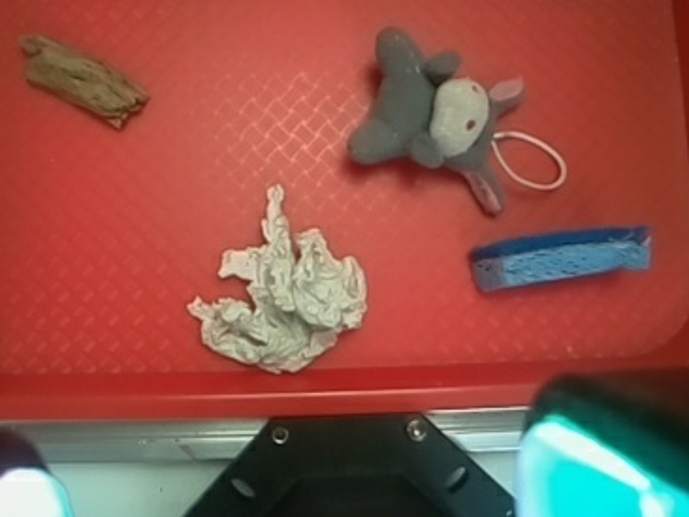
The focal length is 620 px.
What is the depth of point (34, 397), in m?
0.263
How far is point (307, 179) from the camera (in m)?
0.285
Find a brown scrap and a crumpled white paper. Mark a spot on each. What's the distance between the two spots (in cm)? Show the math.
Brown scrap: pixel (83, 79), depth ≈ 27.6 cm
Crumpled white paper: pixel (279, 294), depth ≈ 26.7 cm
Difference in the image plane ≈ 13.0 cm
Depth difference = 27.6 - 26.7 = 0.9 cm
Straight-line distance = sqrt(difference in the image plane^2 + depth difference^2) = sqrt(13.0^2 + 0.9^2) = 13.0 cm
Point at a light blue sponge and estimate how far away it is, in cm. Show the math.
Position in the image: (558, 258)
Edge pixels: (471, 269), (650, 243)
Apparent size = sqrt((650 - 471)^2 + (269 - 243)^2) = 181 px
Actual size ≈ 7.9 cm
Distance = focal length * actual size / apparent size = 620 * 7.9 / 181 = 27.1 cm
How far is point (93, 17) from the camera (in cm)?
28.7
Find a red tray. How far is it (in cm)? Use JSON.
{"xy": [296, 395], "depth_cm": 26.4}
